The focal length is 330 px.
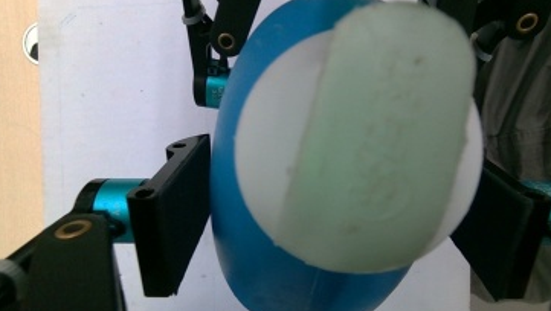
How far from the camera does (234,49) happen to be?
0.084 metres

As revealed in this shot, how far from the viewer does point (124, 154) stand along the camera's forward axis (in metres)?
0.400

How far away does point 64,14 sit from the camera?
1.313 feet

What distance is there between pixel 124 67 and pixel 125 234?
1.158 feet

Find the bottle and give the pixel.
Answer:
[273,272]

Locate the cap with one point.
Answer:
[365, 141]

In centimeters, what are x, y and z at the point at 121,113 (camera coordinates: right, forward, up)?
(-18.2, 39.9, 5.0)

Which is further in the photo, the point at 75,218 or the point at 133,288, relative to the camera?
the point at 133,288

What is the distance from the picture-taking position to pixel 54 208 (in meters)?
0.409

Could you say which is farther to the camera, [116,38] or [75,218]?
[116,38]

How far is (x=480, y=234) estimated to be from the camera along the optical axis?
96mm

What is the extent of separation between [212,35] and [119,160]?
0.361 m

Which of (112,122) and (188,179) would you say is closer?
(188,179)

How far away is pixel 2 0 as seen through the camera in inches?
16.87

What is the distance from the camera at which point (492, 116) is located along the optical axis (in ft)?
1.308

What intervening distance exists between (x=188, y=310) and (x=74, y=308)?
0.378m

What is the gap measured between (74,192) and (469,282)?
0.478m

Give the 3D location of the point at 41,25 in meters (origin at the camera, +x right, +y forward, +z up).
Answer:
(-0.278, 0.403, 0.156)

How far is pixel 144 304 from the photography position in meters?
0.405
